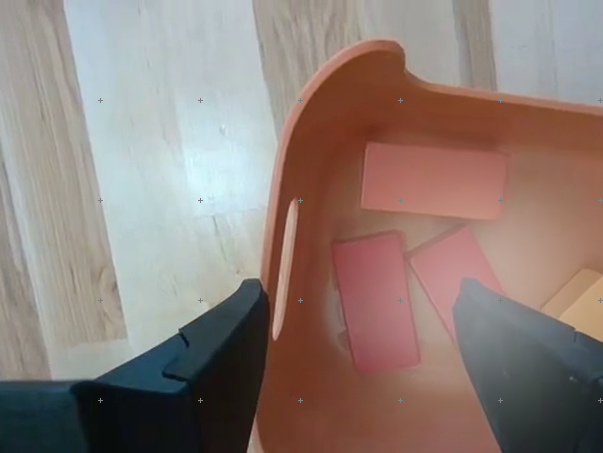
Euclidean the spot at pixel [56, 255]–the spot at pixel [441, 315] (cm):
18.4
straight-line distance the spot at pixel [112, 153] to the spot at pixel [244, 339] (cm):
14.7
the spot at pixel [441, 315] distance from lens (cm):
18.5
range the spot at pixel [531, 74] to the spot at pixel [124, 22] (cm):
18.8
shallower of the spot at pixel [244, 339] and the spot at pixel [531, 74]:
spot at pixel [244, 339]
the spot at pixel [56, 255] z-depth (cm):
19.9
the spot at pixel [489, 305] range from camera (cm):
8.6
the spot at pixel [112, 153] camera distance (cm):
19.4
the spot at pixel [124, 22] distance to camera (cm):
18.8
